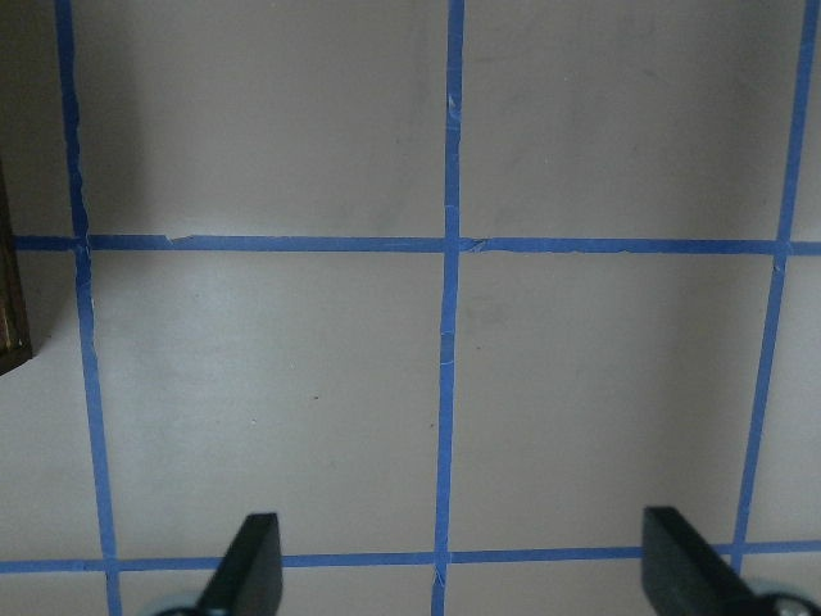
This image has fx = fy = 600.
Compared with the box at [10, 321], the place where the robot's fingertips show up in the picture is lower.
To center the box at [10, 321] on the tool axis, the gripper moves 27.8 centimetres to the left and 2.3 centimetres up.
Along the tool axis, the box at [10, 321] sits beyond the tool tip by 23.5 centimetres.
